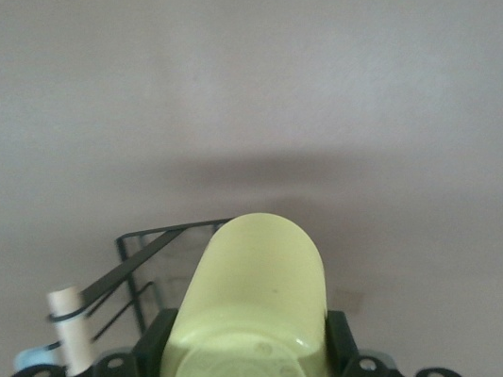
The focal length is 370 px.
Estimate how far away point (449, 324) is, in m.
0.356
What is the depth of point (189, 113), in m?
0.345
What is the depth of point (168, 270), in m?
0.377
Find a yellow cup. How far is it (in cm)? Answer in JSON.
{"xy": [245, 353], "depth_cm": 11.6}
